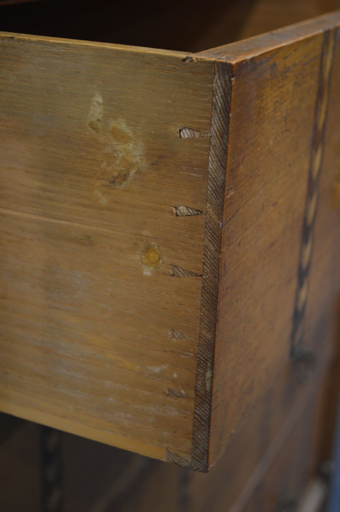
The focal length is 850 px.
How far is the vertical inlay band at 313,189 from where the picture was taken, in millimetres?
487 millimetres
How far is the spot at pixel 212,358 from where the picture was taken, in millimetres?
377 millimetres
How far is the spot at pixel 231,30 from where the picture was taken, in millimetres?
603 millimetres
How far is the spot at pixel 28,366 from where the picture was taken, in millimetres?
421 millimetres
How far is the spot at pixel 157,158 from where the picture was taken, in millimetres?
359 millimetres
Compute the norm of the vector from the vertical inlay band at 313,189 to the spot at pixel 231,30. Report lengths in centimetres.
17.2 centimetres
